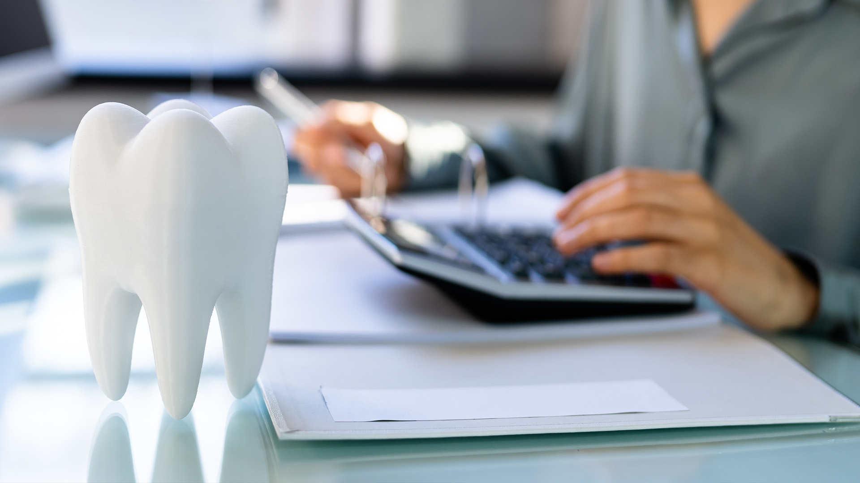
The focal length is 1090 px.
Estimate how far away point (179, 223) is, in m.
0.535
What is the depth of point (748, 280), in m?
0.791
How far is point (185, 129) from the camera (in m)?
0.529
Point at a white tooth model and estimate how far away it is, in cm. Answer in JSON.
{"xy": [177, 239], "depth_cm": 53.7}
